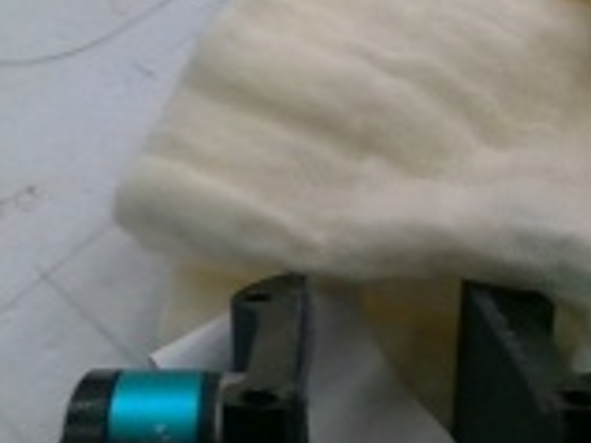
Input: What depth does the camera see point (x=525, y=269) at? I need it in centimeters.
Output: around 9.2 cm
Input: How much distance separates the camera from point (x=306, y=210)? I need it in centimeters.
Output: around 9.8 cm
Input: Seen from the camera, which is farther off, point (x=522, y=158) or point (x=98, y=143)?
Output: point (x=98, y=143)
Input: how far between point (x=444, y=303) and point (x=98, y=143)
I need it in centimeters.
Output: around 7.7 cm
Input: Is point (x=9, y=374) more remote from the camera than point (x=243, y=236)? True or false?
Output: true
Input: How far does the camera sit from point (x=444, y=303)? I need it in centimeters.
Output: around 9.8 cm
Input: Judging from the image, how far is point (x=243, y=236) from point (x=9, y=374)? I need it in centimeters.
Output: around 4.9 cm
Input: Please give distance of point (x=525, y=269) from point (x=522, y=158). I need it in centimeters.
Output: around 1.5 cm
